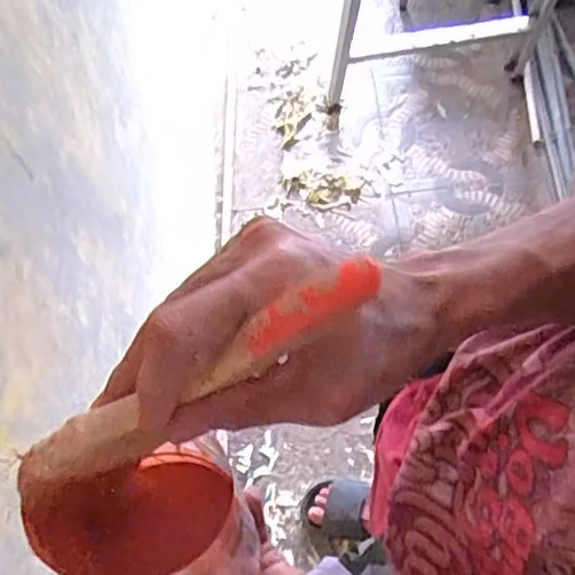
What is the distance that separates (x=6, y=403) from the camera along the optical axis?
591 millimetres

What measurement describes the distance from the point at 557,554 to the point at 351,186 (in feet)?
4.848

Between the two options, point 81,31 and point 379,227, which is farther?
point 379,227

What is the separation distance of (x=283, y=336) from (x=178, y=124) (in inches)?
63.74

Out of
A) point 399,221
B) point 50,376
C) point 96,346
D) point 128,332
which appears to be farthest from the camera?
point 399,221

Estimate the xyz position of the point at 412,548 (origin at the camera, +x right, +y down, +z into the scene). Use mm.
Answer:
(77, 159, 406)

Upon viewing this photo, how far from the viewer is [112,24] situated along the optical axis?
102.7 cm

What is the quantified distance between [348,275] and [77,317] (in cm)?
61.7

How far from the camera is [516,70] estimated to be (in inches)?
71.96

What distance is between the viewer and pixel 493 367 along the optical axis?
1.406 ft

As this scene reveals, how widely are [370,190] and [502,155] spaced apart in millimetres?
353

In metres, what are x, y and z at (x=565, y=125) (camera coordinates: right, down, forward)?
(0.731, -0.427, 1.731)

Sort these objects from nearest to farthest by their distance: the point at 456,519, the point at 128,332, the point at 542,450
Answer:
the point at 542,450 → the point at 456,519 → the point at 128,332

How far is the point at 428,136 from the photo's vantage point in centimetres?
175.3

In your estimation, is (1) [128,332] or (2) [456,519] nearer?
(2) [456,519]

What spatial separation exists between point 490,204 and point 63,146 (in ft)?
3.829

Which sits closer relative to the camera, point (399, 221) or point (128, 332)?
point (128, 332)

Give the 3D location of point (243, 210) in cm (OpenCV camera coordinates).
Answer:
(-11.5, -20.4, 178.7)

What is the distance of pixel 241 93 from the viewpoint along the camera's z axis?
1.897 metres

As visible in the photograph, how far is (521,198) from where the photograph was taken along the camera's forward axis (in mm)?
1662

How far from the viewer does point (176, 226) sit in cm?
168.8

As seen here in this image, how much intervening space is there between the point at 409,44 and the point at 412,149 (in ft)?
0.887

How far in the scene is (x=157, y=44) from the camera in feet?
5.999
